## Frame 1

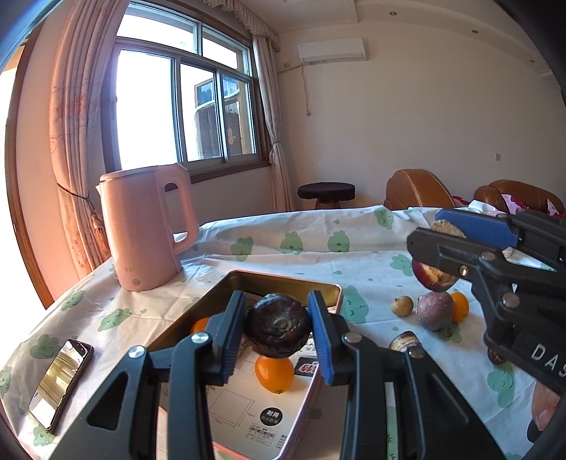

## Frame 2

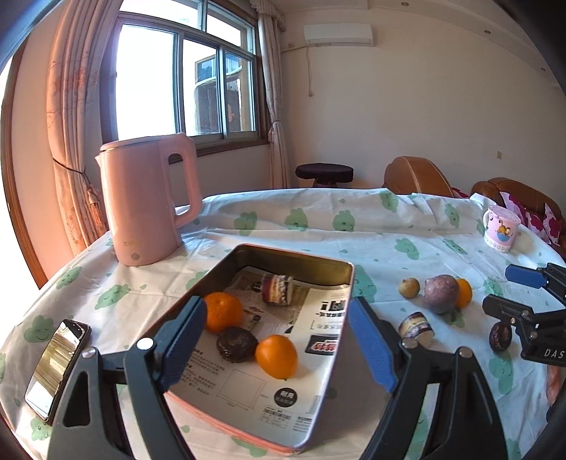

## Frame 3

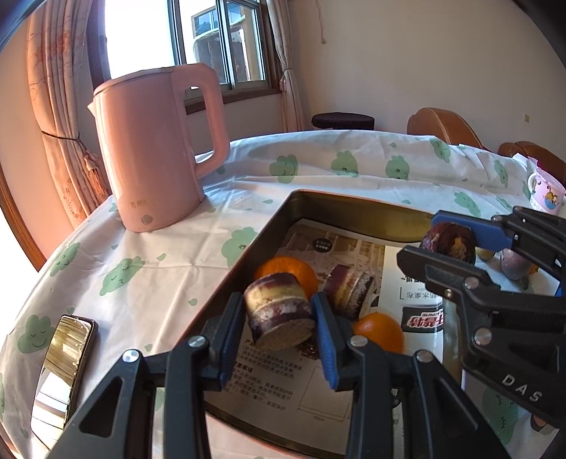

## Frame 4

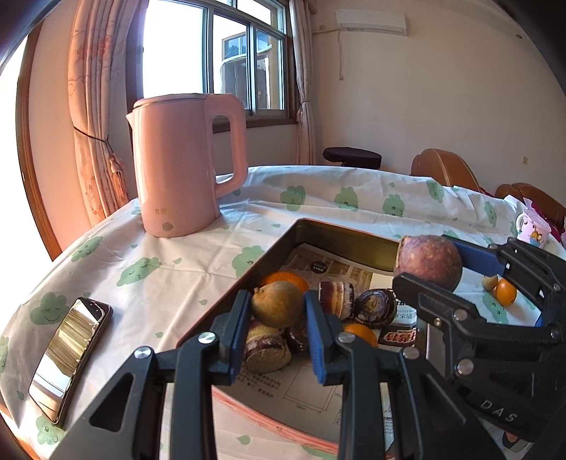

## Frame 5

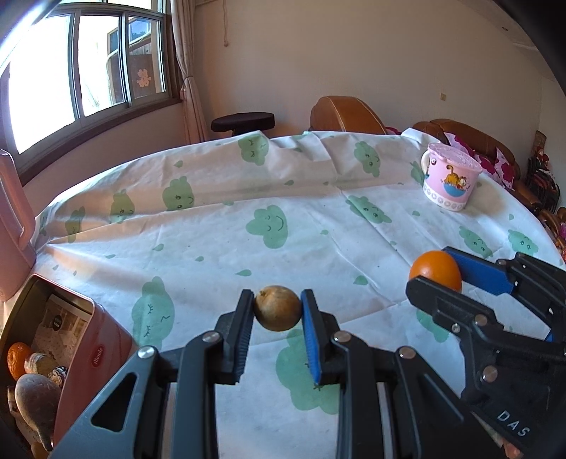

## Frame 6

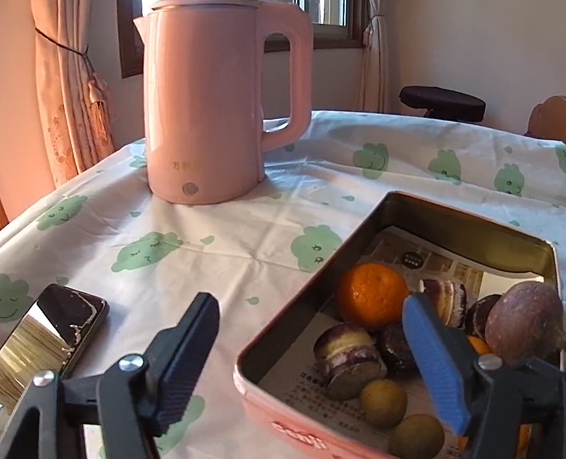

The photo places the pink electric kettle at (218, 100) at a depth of 11 inches.
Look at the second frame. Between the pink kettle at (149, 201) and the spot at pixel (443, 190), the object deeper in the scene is the spot at pixel (443, 190).
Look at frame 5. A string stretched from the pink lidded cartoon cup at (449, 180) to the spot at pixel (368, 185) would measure 5 inches.
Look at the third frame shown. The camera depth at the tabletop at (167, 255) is 9 inches.
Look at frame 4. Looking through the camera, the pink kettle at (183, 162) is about 11 inches away.
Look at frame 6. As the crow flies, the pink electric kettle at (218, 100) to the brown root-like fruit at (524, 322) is 12 inches.
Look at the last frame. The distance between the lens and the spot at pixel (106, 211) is 12 inches.
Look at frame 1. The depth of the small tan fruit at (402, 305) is 9 inches.
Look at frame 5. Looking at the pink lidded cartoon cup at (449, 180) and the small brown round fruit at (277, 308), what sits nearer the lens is the small brown round fruit.
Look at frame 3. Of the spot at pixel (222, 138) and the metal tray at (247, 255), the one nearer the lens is the metal tray at (247, 255).
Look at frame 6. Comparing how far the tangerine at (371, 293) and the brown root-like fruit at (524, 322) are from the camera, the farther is the tangerine.
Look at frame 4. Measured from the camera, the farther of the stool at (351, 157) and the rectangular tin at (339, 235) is the stool.
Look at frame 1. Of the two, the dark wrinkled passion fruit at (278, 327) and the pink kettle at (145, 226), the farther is the pink kettle.
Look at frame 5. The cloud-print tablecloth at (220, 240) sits 8 inches from the camera.
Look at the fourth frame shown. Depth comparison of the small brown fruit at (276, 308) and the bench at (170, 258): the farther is the bench.
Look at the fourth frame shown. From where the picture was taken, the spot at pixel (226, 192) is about 13 inches away.
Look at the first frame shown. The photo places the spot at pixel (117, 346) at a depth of 8 inches.
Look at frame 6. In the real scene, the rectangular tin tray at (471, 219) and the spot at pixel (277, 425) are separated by 8 inches, point to point.
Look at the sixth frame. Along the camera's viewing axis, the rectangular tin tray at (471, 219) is 9 inches out.
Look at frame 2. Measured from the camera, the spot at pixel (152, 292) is 10 inches away.
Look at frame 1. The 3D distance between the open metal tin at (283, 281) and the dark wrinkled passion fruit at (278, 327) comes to 6 inches.
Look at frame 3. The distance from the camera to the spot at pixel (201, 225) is 10 inches.
